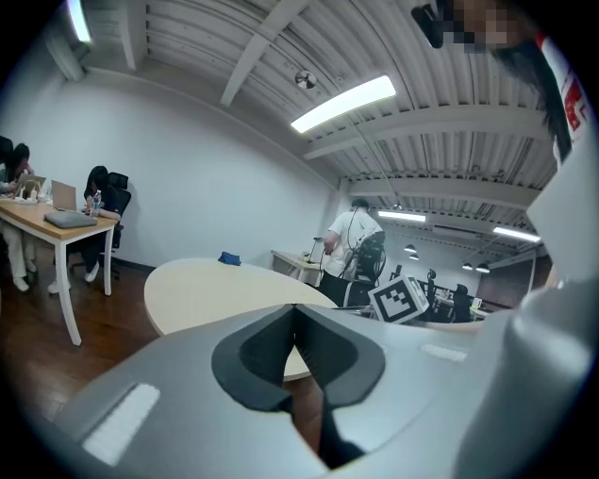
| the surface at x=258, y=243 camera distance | 87 inches |
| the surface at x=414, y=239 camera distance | 140 inches |
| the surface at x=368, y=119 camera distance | 53 inches |
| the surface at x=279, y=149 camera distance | 81 inches |
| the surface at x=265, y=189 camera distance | 82 inches |
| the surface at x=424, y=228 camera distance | 130 inches |
